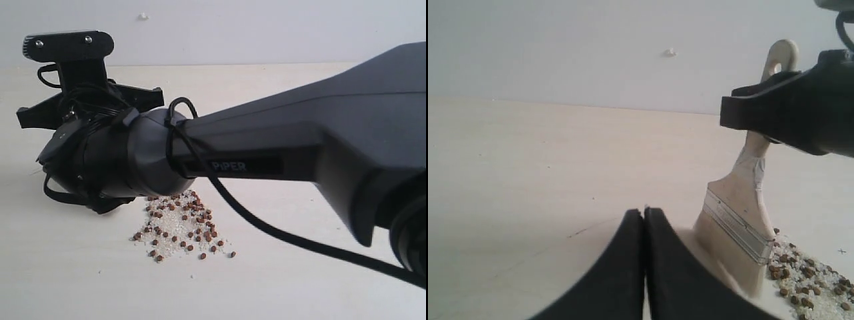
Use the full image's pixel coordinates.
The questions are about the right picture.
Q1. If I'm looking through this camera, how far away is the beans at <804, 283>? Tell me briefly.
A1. Maybe 35.1cm.

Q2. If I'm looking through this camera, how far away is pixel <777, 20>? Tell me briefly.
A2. Maybe 62.3cm.

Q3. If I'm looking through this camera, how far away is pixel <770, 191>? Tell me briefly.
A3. Maybe 49.2cm.

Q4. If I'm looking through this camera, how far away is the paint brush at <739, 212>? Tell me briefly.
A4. Maybe 31.3cm.

